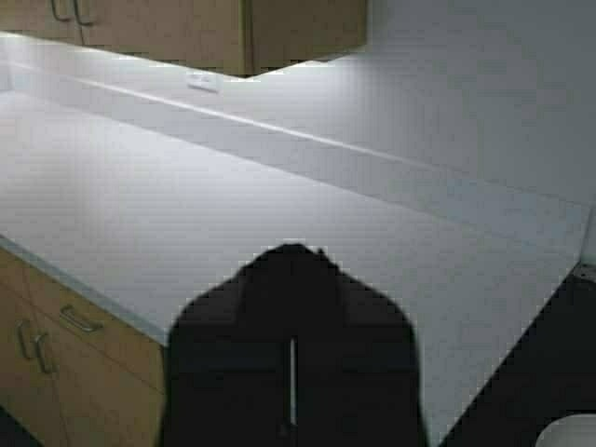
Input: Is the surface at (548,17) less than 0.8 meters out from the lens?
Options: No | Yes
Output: No
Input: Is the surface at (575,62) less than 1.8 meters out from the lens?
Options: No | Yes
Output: Yes
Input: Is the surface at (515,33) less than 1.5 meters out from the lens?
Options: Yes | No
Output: Yes
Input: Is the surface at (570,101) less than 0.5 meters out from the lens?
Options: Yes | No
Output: No
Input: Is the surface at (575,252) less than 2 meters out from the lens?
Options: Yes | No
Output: Yes
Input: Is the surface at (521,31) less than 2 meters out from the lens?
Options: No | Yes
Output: Yes
